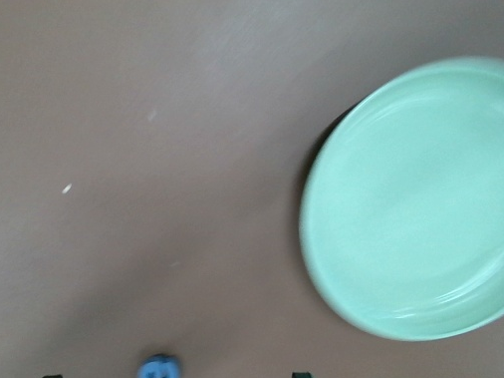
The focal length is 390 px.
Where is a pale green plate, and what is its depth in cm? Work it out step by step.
Location: (416, 197)
Edge pixels: (409, 72), (409, 340)
Size in pixels = 340 - 72 = 268 px
True size ~ 19.4 cm
Distance from the camera = focal length * true size / size in pixels = 390 * 19.4 / 268 = 28.2 cm
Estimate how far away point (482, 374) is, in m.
0.334
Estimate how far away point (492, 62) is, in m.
0.272
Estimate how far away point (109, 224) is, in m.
0.289
